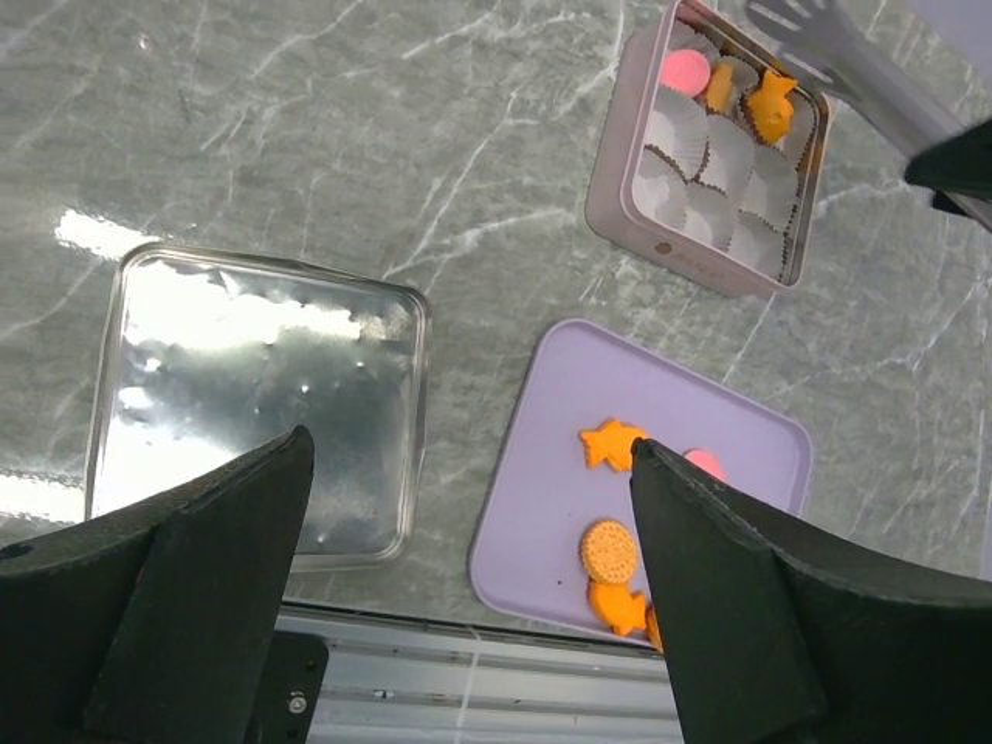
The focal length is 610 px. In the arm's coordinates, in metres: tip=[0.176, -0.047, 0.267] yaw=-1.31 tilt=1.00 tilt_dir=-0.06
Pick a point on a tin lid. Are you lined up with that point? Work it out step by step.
Tin lid: pixel (256, 403)
Spot straight below the gripper: (302, 418)
Error right in the picture ≈ -0.028 m
Error up in the picture ≈ 0.008 m
Picture right, in the arm's axes = (cos(yaw), sin(yaw)) = (cos(-1.31), sin(-1.31)) = (0.258, -0.966)
Picture up, in the arm's axes = (-sin(yaw), cos(yaw)) = (0.966, 0.258)
Move = error right * picture right + error up * picture up = -0.028 * (0.258, -0.966) + 0.008 * (0.966, 0.258) = (0.001, 0.029) m
Goal = tip + move = (0.176, -0.047) + (0.001, 0.029) = (0.177, -0.018) m
Length of the move = sqrt(0.001^2 + 0.029^2) = 0.029 m
Lined up (within 0.02 m)? 0.029 >= 0.02, so no
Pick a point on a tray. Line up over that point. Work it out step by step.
Tray: pixel (543, 448)
Spot straight below the gripper: (302, 418)
Error right in the picture ≈ 0.173 m
Error up in the picture ≈ -0.022 m
Picture right, in the arm's axes = (cos(yaw), sin(yaw)) = (cos(-1.31), sin(-1.31)) = (0.258, -0.966)
Picture up, in the arm's axes = (-sin(yaw), cos(yaw)) = (0.966, 0.258)
Move = error right * picture right + error up * picture up = 0.173 * (0.258, -0.966) + (-0.022) * (0.966, 0.258) = (0.023, -0.173) m
Goal = tip + move = (0.176, -0.047) + (0.023, -0.173) = (0.199, -0.220) m
Length of the move = sqrt(0.023^2 + (-0.173)^2) = 0.175 m
Already lined up (within 0.02 m)? 0.175 >= 0.02, so no
